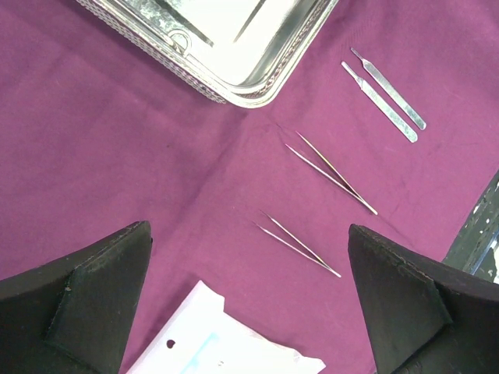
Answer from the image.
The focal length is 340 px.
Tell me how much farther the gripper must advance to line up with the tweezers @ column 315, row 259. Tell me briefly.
88 millimeters ahead.
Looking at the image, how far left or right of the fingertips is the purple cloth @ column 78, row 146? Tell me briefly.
136 millimeters left or so.
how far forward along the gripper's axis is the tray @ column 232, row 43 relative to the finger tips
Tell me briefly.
I'd say 197 millimeters.
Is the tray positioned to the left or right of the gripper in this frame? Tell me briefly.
Easy: left.
